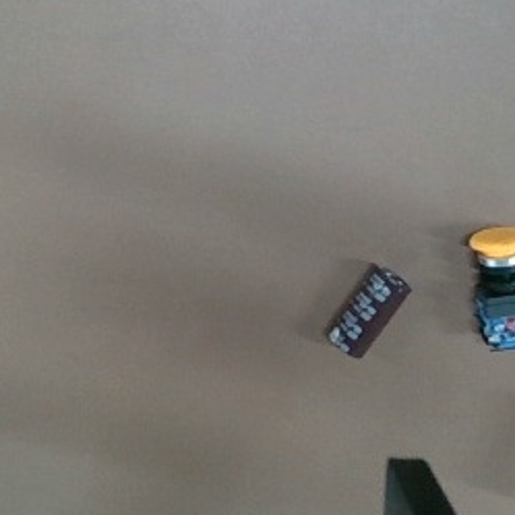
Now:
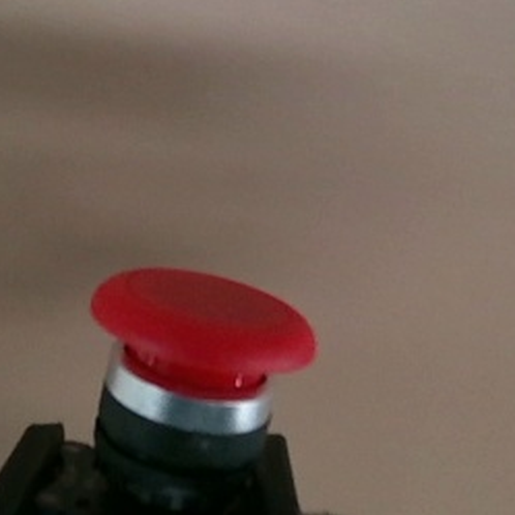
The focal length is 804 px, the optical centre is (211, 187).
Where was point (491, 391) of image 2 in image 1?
[138, 277]
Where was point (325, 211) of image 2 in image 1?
[23, 119]
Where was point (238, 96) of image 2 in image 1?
out of view
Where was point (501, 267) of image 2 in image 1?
[146, 181]
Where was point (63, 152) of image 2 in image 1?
out of view
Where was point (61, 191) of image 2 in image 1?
out of view
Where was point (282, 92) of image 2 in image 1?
out of view
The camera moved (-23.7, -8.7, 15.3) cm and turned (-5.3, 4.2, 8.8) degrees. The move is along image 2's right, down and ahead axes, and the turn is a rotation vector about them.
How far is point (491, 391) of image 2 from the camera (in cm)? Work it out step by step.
Match in image 1: (138, 277)
Lens distortion: small
With the camera's turn undone = (138, 277) rotated by (5.3, -4.2, -8.8) degrees = (88, 218)
Disparity in x = 88 - 491 = -403 px
Pixels from centre = 88 - 211 = -123 px
Depth = (focal length * move right - pixels from centre * move ahead) / disparity = (804 * (-23.7) - (-123) * 15.3) / (-403) = (-19054.8 - (-1881.9)) / (-403) = -17172.9 / (-403) = 42.6 cm
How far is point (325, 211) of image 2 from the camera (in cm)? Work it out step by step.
Match in image 1: (23, 119)
Lens distortion: small
With the camera's turn undone = (23, 119) rotated by (5.3, -4.2, -8.8) degrees = (-57, 77)
Disparity in x = -57 - 325 = -382 px
Pixels from centre = -57 - 211 = -268 px
Depth = (focal length * move right - pixels from centre * move ahead) / disparity = (804 * (-23.7) - (-268) * 15.3) / (-382) = (-19054.8 - (-4100.4)) / (-382) = -14954.4 / (-382) = 39.1 cm
